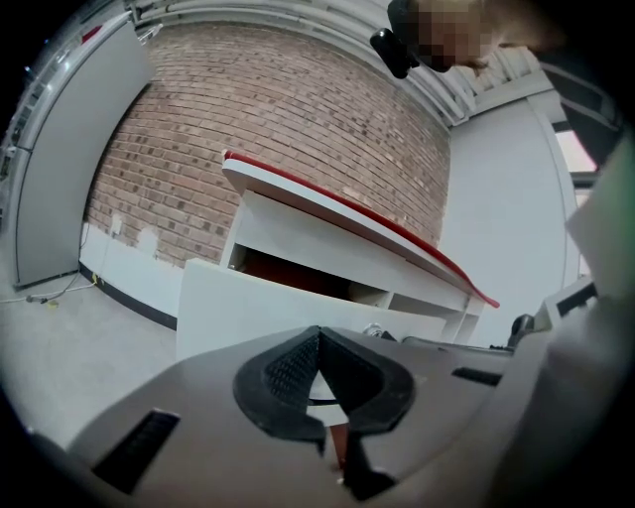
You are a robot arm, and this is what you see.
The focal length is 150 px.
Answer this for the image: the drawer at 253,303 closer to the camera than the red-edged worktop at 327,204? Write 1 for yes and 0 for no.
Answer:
1
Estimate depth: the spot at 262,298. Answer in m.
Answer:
0.101 metres
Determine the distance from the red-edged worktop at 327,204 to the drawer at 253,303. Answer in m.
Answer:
0.127 metres
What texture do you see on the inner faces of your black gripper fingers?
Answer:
A bumpy, textured grip
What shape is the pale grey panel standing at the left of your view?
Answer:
It is a tall rectangle that looks curved through your lens.
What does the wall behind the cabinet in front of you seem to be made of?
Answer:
It seems to be made of bricks.
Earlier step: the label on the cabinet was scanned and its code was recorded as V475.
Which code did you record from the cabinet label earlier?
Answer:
V475
